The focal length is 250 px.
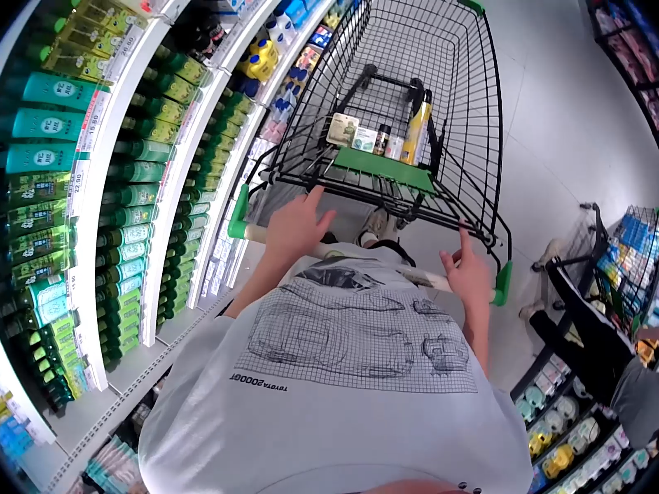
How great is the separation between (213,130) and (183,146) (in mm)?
198

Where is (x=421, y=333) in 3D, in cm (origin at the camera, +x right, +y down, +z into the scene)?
(9.6, 9.1, 24.4)

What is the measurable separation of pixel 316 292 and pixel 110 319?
649mm

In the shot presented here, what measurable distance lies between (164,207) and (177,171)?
10.4 centimetres

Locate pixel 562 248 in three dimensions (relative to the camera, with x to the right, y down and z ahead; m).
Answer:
(1.703, 0.005, 1.259)

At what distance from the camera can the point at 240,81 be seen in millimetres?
704

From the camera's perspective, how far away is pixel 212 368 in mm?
187

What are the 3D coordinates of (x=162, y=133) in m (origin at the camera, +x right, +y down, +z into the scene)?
(-0.368, -0.252, 0.429)

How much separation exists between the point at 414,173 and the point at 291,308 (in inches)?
21.92

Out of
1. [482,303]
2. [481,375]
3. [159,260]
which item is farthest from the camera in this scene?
[159,260]

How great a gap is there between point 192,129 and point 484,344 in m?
0.764

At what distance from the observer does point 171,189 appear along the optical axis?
54.3cm

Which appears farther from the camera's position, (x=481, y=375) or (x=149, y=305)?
(x=149, y=305)

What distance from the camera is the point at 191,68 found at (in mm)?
382

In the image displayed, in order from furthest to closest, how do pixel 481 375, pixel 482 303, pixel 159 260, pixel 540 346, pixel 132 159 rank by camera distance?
pixel 540 346
pixel 159 260
pixel 132 159
pixel 482 303
pixel 481 375

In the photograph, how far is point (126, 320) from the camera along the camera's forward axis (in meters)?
0.530

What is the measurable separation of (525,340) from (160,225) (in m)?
2.319

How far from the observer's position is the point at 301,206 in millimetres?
379

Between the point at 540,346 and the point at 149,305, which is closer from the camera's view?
the point at 149,305

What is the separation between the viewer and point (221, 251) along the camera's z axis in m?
1.145

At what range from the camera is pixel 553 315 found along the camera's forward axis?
139.3 centimetres

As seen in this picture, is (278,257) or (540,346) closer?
(278,257)

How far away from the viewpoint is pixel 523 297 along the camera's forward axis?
1.389 m
